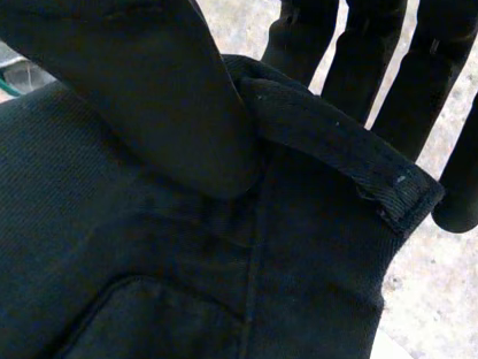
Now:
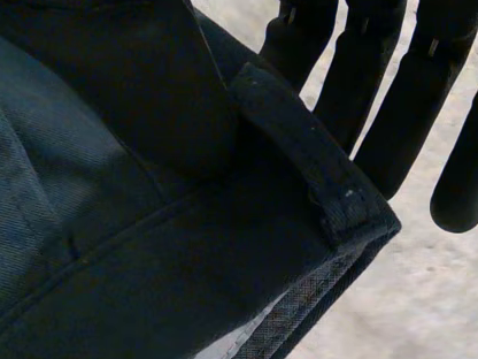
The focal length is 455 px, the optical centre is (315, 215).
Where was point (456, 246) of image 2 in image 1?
out of view
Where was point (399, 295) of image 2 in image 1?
out of view
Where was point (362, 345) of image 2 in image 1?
out of view
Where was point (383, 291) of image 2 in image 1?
out of view
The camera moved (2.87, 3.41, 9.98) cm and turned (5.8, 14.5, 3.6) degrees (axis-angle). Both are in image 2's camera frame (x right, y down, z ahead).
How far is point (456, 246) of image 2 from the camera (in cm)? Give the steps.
Match in image 1: out of view, so can't triangulate
Depth: about 55.9 cm
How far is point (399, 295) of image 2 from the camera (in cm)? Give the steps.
Match in image 1: out of view, so can't triangulate
Depth: about 57.2 cm
